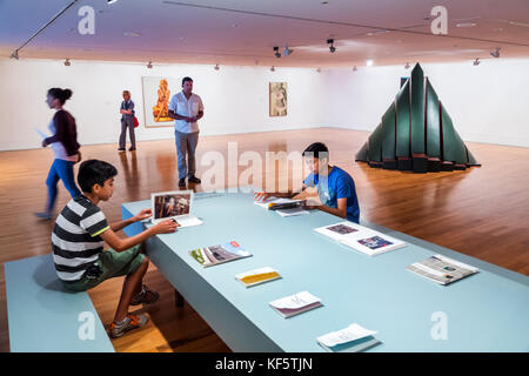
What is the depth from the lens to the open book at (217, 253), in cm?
216.2
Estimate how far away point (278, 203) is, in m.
3.041
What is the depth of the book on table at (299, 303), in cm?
162.6
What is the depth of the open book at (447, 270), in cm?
192.6
